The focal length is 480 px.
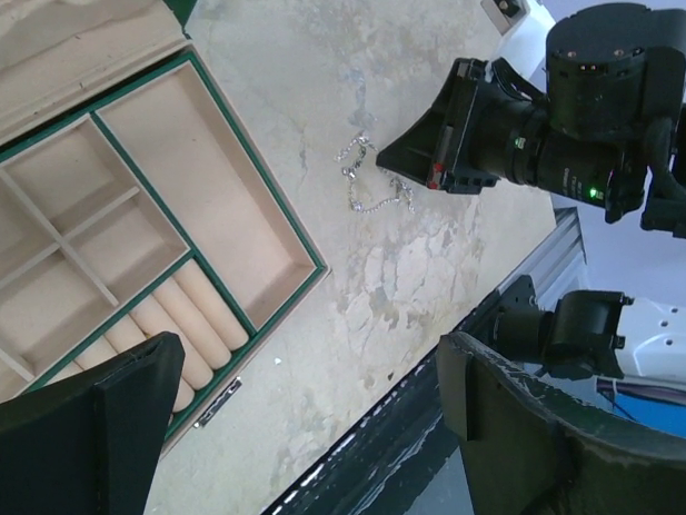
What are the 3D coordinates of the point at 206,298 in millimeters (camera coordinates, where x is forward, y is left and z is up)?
(270, 78, -23)

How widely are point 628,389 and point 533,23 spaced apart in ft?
2.25

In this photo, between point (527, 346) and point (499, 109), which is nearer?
point (499, 109)

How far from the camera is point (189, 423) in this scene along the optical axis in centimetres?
25.4

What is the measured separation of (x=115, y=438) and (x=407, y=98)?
1.463ft

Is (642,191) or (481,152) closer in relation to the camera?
(642,191)

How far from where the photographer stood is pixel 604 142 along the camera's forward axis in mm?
295

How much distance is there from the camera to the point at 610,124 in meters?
0.28

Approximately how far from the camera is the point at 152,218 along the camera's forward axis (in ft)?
0.83

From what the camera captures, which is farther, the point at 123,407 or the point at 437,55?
the point at 437,55

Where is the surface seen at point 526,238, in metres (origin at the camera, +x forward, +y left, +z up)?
(0.658, -0.252, 0.026)

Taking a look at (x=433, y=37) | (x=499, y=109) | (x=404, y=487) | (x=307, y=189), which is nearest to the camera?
(x=499, y=109)

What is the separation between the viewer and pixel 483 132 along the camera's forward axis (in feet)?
1.16

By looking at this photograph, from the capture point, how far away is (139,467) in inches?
4.48

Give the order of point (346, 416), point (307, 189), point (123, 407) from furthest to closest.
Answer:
point (346, 416)
point (307, 189)
point (123, 407)

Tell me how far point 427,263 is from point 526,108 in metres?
0.20

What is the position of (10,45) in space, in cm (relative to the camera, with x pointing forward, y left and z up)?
(18.2, 12.8, 8.2)

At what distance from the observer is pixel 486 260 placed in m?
0.58

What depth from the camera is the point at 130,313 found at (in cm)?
24.1

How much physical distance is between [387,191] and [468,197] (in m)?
0.14

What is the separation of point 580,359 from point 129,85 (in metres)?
0.45

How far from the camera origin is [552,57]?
0.863 feet

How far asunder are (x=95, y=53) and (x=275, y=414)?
0.27 metres
